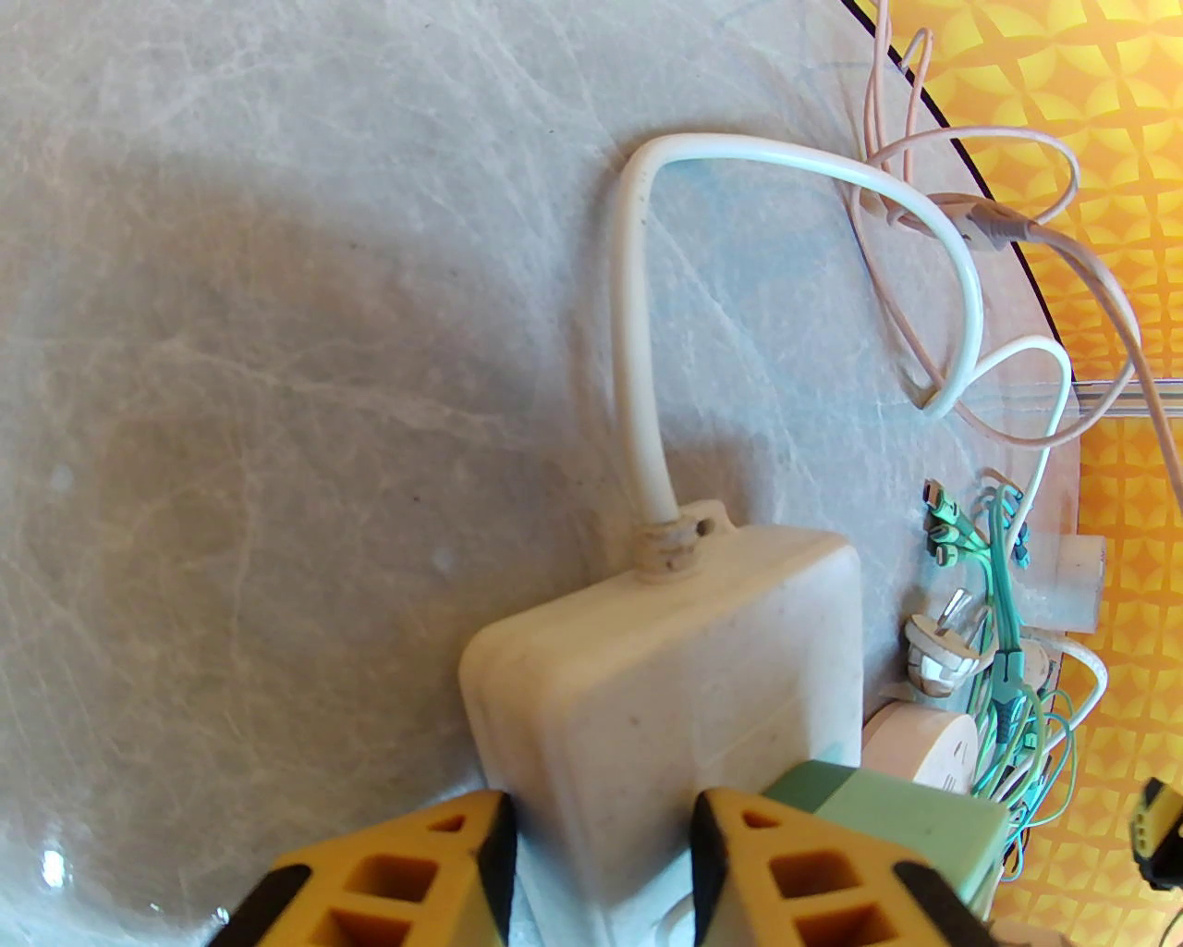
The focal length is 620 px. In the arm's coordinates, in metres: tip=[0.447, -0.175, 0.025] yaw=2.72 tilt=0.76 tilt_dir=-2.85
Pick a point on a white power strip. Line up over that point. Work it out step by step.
White power strip: pixel (664, 664)
Where the gripper would land: (552, 781)
Offset right in the image ≈ 0.010 m
Offset up in the image ≈ 0.021 m
Image right, in the arm's axes = (cos(yaw), sin(yaw)) = (cos(2.72), sin(2.72)) = (-0.912, 0.409)
Image up, in the arm's axes = (-sin(yaw), cos(yaw)) = (-0.409, -0.912)
Move = offset right × image right + offset up × image up = 0.010 × (-0.912, 0.409) + 0.021 × (-0.409, -0.912) = (-0.018, -0.015) m
Goal = tip + move = (0.447, -0.175) + (-0.018, -0.015) = (0.429, -0.190) m
Distance to move = √((-0.018)² + (-0.015)²) = 0.023 m
Lined up before moving (within 0.02 m)? 0.023 ≥ 0.02, so no
